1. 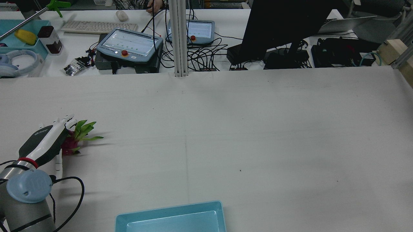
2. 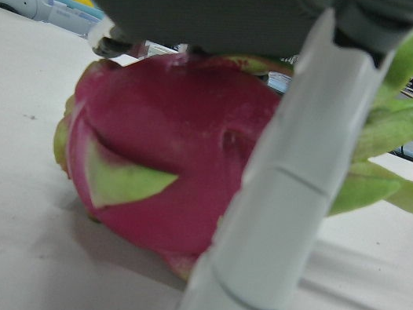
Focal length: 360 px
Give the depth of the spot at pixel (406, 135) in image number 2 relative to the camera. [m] Maybe 0.133 m.
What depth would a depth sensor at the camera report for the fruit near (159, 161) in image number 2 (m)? The fruit near (159, 161) in image number 2 sits about 0.133 m away.
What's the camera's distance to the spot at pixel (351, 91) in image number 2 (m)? Estimated at 0.068 m.
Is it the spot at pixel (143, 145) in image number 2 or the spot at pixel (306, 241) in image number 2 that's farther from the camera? The spot at pixel (143, 145) in image number 2 lies farther out.
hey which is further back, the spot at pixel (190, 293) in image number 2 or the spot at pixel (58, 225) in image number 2 The spot at pixel (58, 225) in image number 2 is more distant.
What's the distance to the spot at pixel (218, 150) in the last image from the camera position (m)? 0.125 m or so.
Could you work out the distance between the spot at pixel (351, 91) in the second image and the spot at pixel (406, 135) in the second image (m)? About 0.081 m, straight-line.
